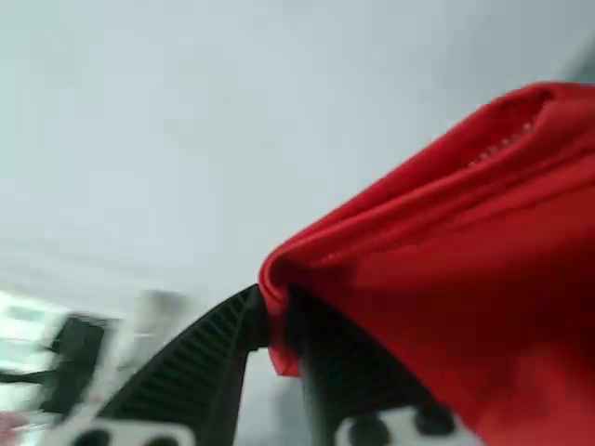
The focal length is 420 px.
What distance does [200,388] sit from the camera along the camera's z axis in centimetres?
8.7

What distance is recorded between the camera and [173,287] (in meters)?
0.53

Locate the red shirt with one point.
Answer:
[465, 252]

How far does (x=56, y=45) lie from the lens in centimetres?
33.5

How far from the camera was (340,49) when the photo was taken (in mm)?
385

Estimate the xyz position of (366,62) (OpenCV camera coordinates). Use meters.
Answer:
(0.067, -0.153, 0.400)

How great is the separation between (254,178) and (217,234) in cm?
8.5

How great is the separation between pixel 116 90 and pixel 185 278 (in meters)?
0.24

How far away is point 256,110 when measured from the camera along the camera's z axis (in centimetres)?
40.4

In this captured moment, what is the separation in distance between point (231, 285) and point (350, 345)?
453 millimetres

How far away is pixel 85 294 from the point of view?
514 millimetres

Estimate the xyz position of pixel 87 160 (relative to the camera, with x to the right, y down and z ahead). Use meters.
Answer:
(-0.202, -0.062, 0.408)

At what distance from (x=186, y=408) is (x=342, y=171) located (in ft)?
1.31

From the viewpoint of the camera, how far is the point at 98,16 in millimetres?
327

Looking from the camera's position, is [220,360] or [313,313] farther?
[313,313]

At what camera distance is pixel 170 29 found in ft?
1.13

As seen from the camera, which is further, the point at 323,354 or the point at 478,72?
the point at 478,72

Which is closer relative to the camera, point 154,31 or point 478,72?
point 154,31
